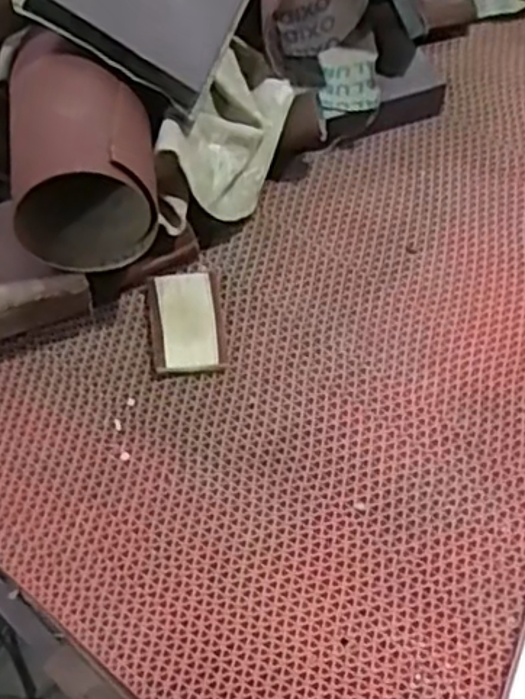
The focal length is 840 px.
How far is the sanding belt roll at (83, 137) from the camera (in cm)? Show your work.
Edges: (50, 31), (68, 272)
Actual span ≈ 12.5 cm
Span in the image = √((68 - 50)² + (272 - 31)²) = 242 px
Depth = focal length · actual span / span in the image = 840 · 12.5 / 242 = 43.4 cm
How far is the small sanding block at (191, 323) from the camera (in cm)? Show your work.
Edges: (189, 272), (189, 374)
Actual span ≈ 5.5 cm
Span in the image = 374 - 272 = 102 px
Depth = focal length · actual span / span in the image = 840 · 5.5 / 102 = 45.3 cm
